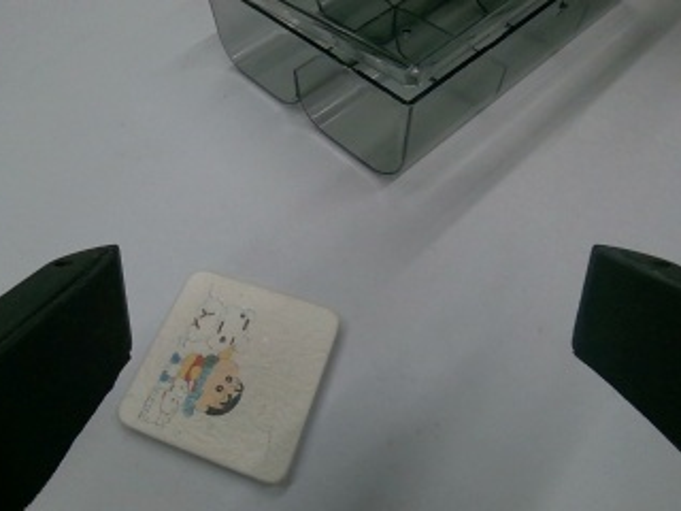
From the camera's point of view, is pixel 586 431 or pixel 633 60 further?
pixel 633 60

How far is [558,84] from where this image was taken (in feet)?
0.722

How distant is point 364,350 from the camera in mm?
156

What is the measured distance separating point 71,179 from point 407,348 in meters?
0.161

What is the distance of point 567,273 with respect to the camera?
17.0 cm

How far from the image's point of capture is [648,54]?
0.229 meters

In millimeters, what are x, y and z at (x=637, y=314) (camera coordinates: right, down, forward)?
(51, 10, 81)

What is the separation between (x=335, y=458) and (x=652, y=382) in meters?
0.090

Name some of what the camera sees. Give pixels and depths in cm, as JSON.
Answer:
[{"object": "square cartoon card", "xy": [233, 375], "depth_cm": 14.8}]

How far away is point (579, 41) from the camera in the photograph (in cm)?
23.6

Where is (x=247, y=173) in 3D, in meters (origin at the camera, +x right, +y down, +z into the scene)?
(-0.040, -0.035, 0.197)

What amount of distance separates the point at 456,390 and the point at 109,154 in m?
0.177

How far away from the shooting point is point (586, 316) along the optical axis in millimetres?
93

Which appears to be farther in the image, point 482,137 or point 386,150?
point 482,137

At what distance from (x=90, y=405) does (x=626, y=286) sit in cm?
9.5

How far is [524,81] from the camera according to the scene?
22.2 centimetres

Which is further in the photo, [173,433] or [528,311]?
[528,311]

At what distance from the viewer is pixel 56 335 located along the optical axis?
0.222 ft
